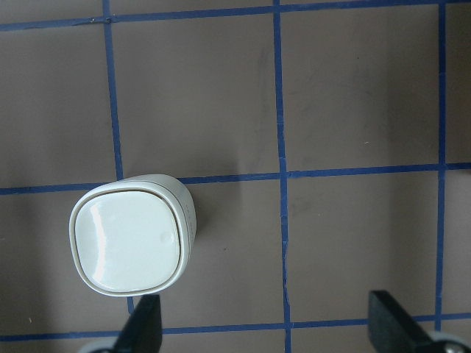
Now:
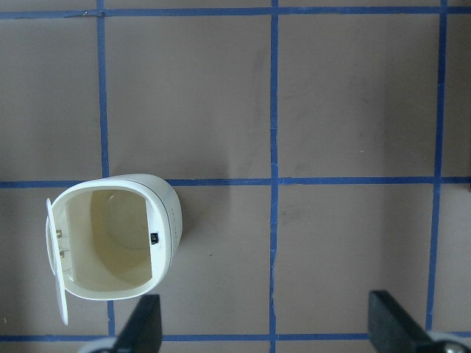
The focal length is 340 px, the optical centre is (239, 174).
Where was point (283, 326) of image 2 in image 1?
[297, 314]
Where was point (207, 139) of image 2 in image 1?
[216, 137]
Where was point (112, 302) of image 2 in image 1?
[131, 298]
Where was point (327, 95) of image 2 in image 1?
[331, 89]
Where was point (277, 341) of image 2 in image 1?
[292, 329]
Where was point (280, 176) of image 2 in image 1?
[288, 169]
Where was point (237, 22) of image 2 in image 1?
[240, 22]
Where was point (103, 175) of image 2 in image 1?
[117, 177]
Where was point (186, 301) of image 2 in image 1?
[203, 294]
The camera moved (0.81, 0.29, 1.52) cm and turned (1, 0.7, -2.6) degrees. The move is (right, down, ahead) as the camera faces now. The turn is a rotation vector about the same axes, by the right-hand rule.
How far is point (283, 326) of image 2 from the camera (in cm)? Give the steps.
Match in image 1: (297, 314)
Lens distortion: small
Corrected for the turn = (297, 314) rotated by (-1, -0.7, 2.6) degrees = (287, 323)
Disparity in x = 287 − 283 = 4 px, too small to triangulate
Estimated depth ≈ 51.2 cm
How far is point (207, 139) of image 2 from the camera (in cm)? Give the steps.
Match in image 1: (216, 137)
Lens distortion: small
Corrected for the turn = (216, 137) rotated by (-1, -0.7, 2.6) degrees = (213, 142)
Disparity in x = 213 − 207 = 6 px, too small to triangulate
Estimated depth ≈ 48.3 cm
